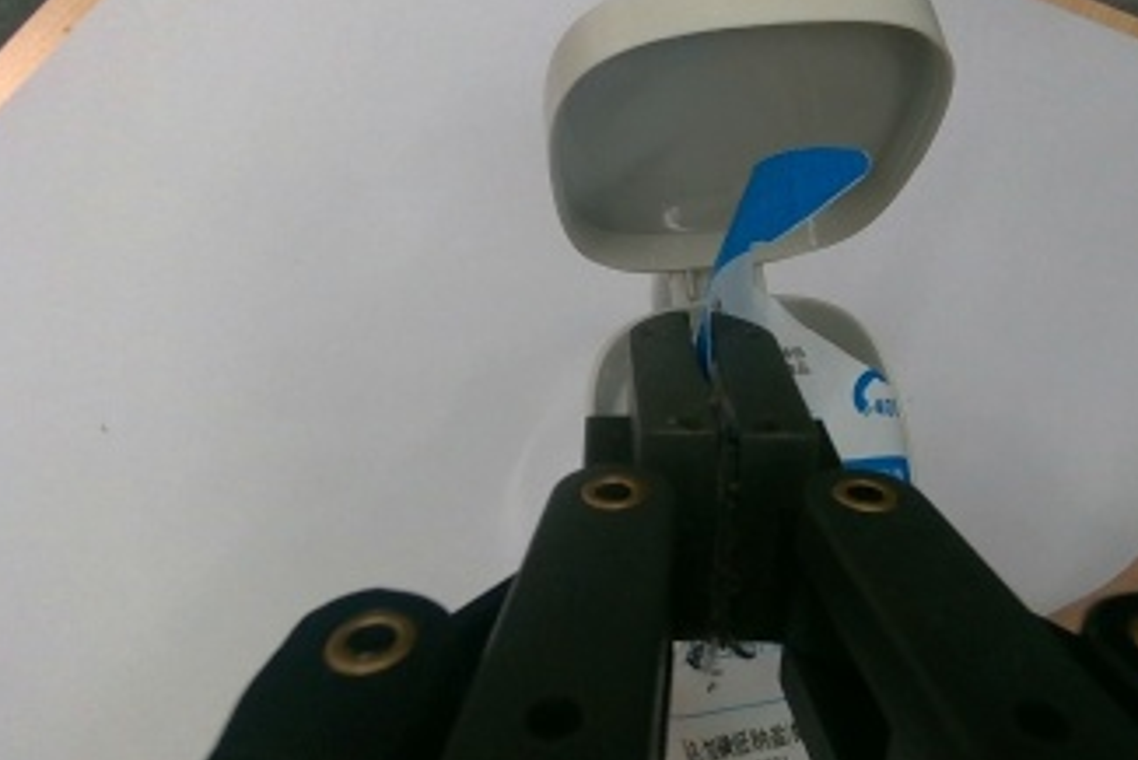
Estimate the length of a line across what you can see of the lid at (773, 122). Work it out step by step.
True size ≈ 7.4 cm
Endpoints: (547, 122), (936, 122)
Size in pixels = 936 - 547 = 389 px
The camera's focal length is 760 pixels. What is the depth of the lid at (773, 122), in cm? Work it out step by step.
Depth = focal length · true size / size in pixels = 760 · 7.4 / 389 = 14.5 cm
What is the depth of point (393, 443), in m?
0.28
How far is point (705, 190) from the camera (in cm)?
16.6
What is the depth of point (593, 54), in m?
0.12
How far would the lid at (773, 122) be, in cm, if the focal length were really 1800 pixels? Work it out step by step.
Depth = focal length · true size / size in pixels = 1800 · 7.4 / 389 = 34.2 cm
